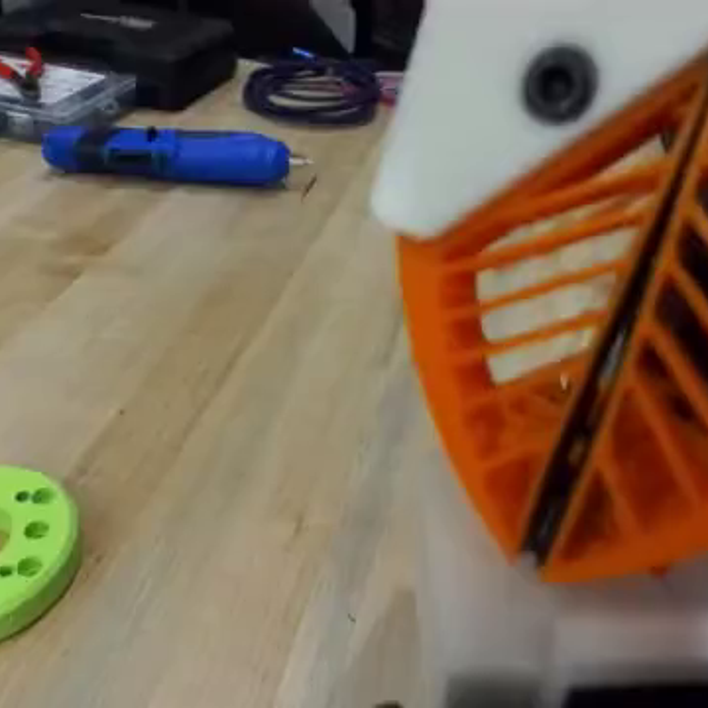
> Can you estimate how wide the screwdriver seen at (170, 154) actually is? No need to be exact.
43 mm
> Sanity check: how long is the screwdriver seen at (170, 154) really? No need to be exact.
206 mm
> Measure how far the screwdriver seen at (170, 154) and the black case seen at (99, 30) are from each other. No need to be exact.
271 mm
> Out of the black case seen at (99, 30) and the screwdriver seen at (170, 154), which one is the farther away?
The black case
